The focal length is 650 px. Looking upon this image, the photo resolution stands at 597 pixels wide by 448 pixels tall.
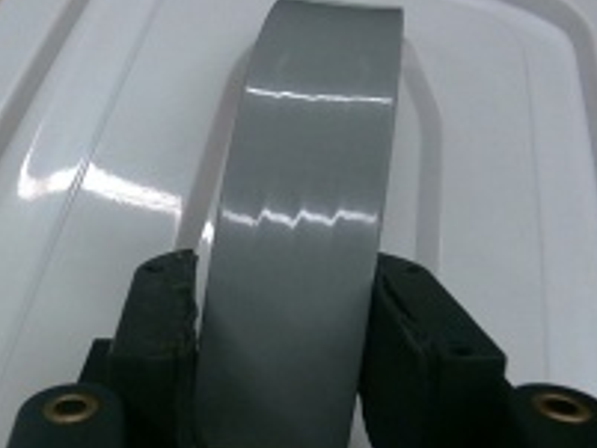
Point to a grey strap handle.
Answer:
[310, 188]

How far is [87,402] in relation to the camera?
68 millimetres

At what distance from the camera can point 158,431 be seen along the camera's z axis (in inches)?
2.90

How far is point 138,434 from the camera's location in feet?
0.241

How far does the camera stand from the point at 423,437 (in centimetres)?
7.9

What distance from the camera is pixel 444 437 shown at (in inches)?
3.09

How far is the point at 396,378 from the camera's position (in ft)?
0.286
